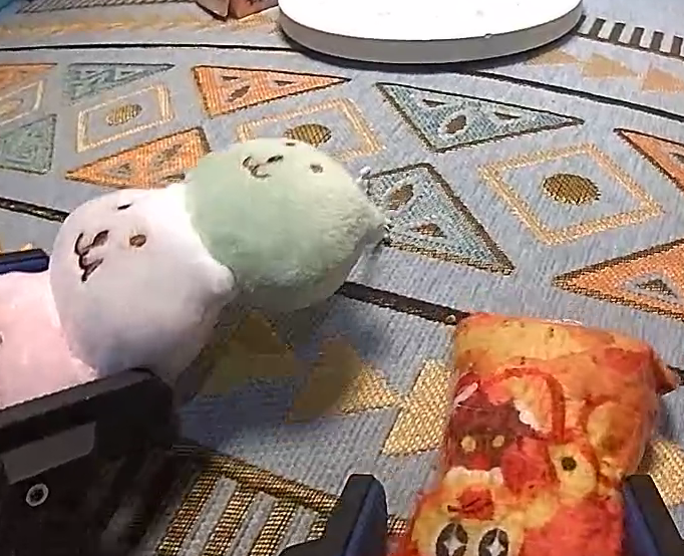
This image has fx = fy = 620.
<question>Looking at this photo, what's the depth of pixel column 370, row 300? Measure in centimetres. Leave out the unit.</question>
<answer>17.2</answer>
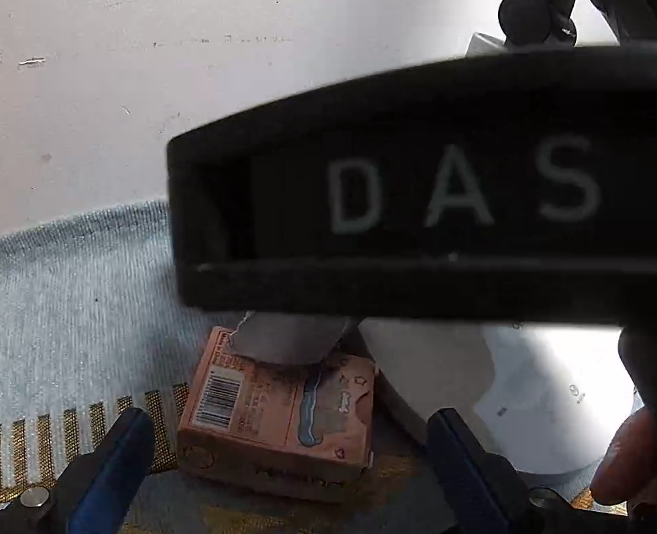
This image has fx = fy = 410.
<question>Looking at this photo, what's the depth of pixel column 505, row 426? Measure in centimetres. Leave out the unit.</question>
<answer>12.9</answer>
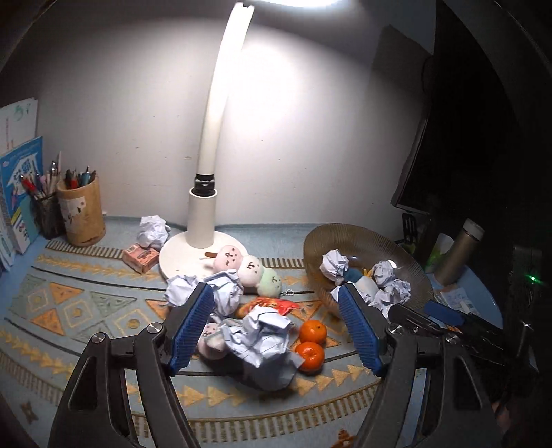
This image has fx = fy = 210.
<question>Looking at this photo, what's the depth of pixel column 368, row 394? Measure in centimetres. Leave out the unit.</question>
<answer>20.2</answer>
